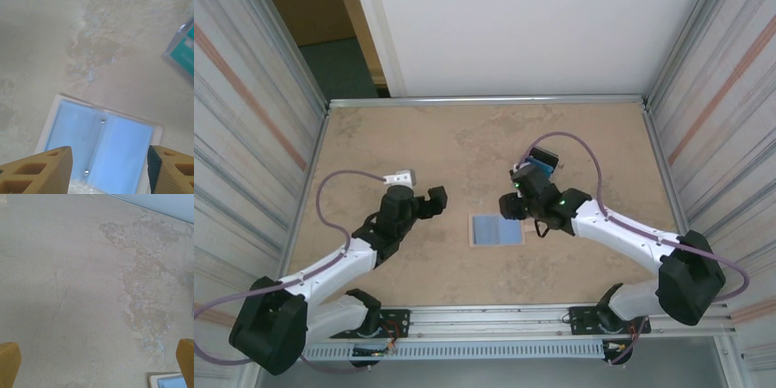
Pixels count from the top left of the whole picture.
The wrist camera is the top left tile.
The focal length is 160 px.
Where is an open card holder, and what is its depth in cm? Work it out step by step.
Location: (82, 129)
Opposite edges: (88, 185), (112, 110)
Size in pixels = √((112 - 88)² + (185 - 110)²) = 79 px
True size ≈ 10.4 cm
Depth = focal length · true size / size in pixels = 160 · 10.4 / 79 = 21.1 cm
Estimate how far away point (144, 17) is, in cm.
24.3
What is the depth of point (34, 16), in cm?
28.8
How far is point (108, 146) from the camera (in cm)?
21.3
